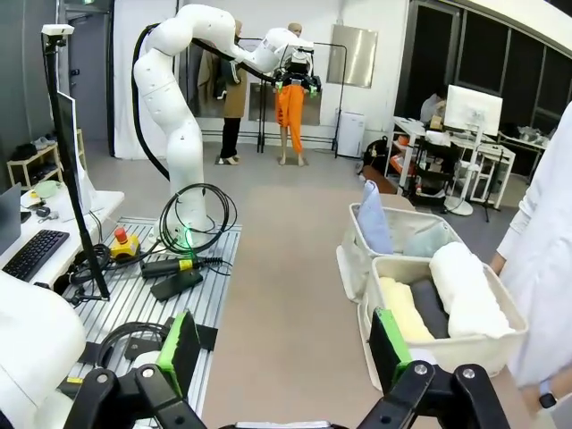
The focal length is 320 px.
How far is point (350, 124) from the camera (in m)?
4.11
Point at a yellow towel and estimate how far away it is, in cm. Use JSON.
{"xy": [398, 295], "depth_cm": 57.8}
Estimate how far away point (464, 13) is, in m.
3.28
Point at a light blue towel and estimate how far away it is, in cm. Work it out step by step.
Pixel: (372, 221)
Endpoints: (358, 223), (384, 216)
Span in pixels = √((384 - 358)² + (223 - 216)²) = 27 px
Real span ≈ 6.3 cm
Depth = focal length · real span / span in pixels = 320 · 6.3 / 27 = 74.7 cm
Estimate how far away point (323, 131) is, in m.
4.28
